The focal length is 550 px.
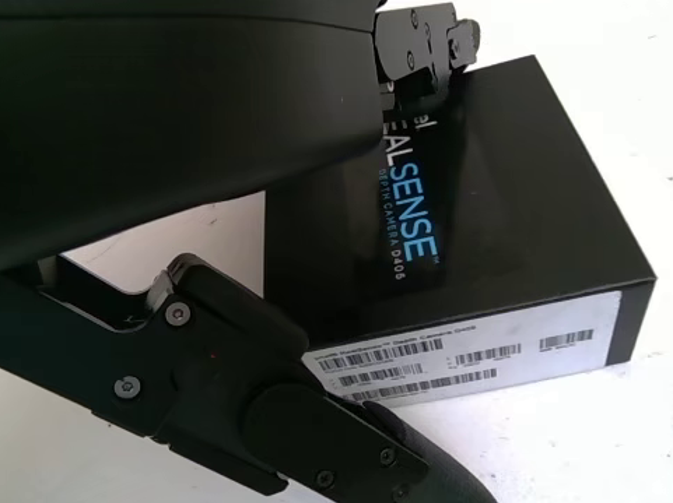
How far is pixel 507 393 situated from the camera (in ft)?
0.571

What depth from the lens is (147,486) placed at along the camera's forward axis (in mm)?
194

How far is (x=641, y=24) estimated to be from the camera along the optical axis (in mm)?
255

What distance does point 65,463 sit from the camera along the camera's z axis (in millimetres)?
209

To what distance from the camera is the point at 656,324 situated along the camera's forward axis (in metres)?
0.175

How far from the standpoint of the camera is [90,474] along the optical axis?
203 mm

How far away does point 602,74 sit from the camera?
244mm

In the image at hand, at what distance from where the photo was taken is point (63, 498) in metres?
0.201
